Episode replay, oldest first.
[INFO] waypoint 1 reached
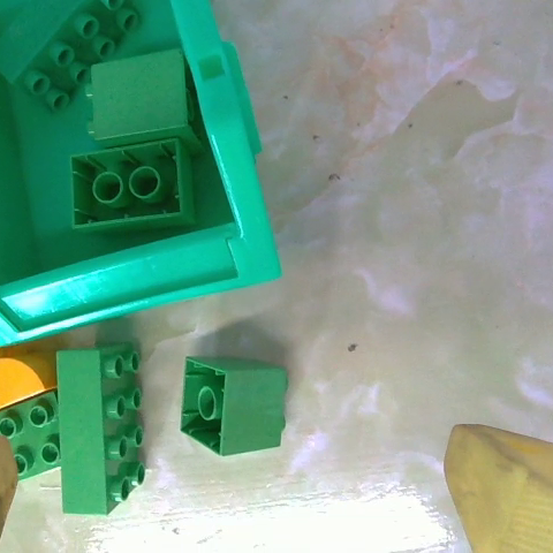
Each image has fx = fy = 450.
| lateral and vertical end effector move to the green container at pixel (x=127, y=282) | left: 36 mm / up: 1 mm |
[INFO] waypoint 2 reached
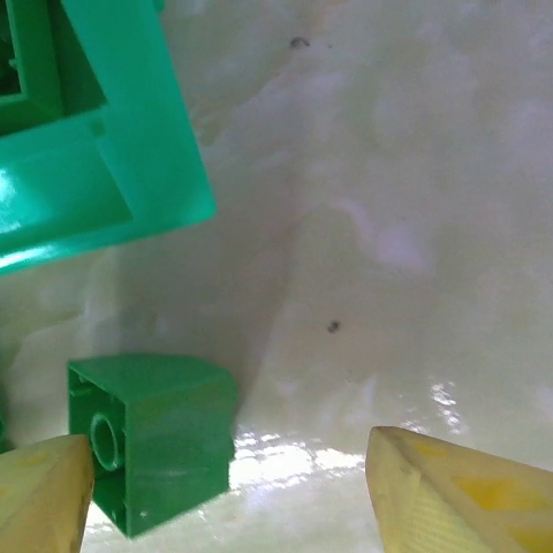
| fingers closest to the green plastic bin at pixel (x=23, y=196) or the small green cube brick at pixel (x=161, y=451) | the small green cube brick |
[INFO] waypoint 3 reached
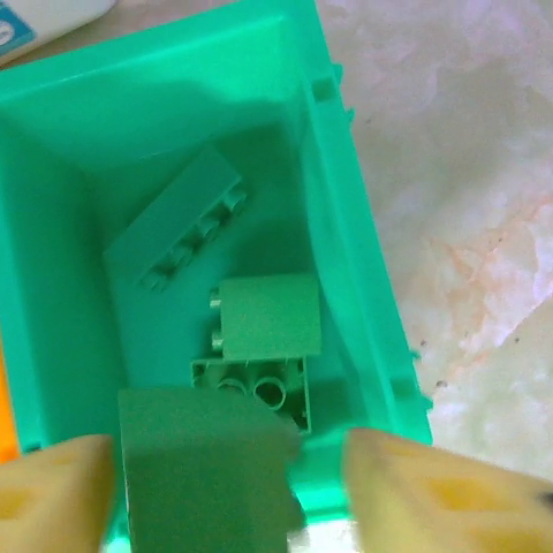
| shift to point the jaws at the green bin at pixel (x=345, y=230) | right: 34 mm / up: 30 mm |
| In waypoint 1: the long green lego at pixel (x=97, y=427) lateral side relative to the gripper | left |
